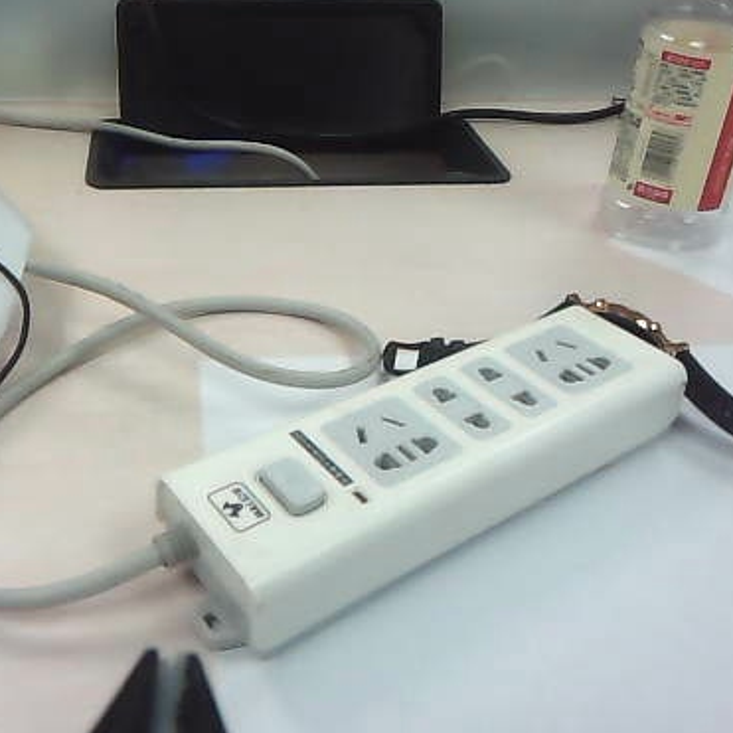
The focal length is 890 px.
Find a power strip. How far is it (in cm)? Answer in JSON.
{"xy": [309, 514], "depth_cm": 26.6}
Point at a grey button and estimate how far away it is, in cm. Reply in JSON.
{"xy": [287, 479], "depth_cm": 27.5}
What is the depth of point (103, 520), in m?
0.310
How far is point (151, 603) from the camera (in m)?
0.280
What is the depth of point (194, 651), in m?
0.265
